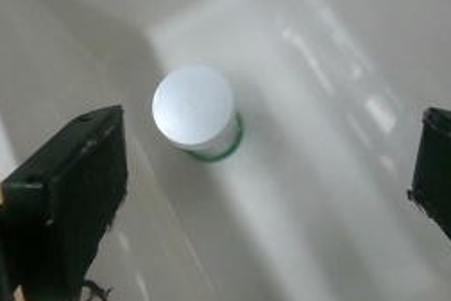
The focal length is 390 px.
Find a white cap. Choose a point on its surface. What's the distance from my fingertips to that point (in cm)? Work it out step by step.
Where the fingertips would meet: at (262, 135), depth ≈ 11.2 cm
White cap: at (194, 108), depth ≈ 20.0 cm
Ahead = object depth − fingertip depth = 20.0 − 11.2 = 8.8 cm
Right of the fingertips ≈ -2.8 cm
Down from the fingertips ≈ -0.9 cm
Total distance = √(ahead² + right² + down²) = √(8.8² + (-2.8)² + (-0.9)²) = 9.3 cm
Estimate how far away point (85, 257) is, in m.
0.075
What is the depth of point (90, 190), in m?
0.077
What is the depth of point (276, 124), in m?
0.246
